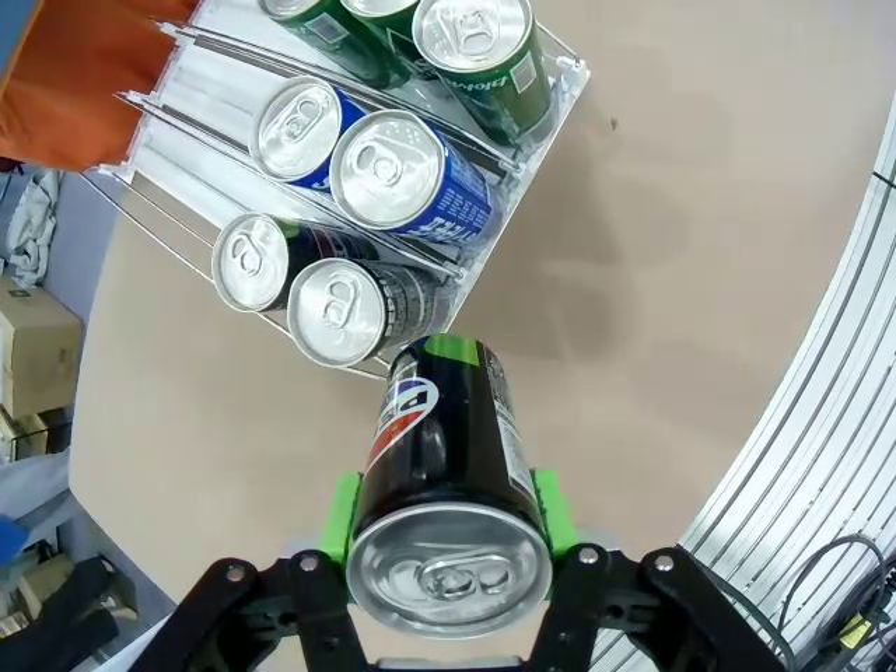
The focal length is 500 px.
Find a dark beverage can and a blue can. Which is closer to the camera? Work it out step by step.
Dark beverage can: at (353, 308), depth ≈ 23.3 cm
Blue can: at (300, 125), depth ≈ 21.2 cm
Comparison: 21.2 < 23.3
Answer: blue can
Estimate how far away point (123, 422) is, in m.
0.462
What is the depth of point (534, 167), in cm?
32.0
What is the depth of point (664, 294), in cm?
31.1
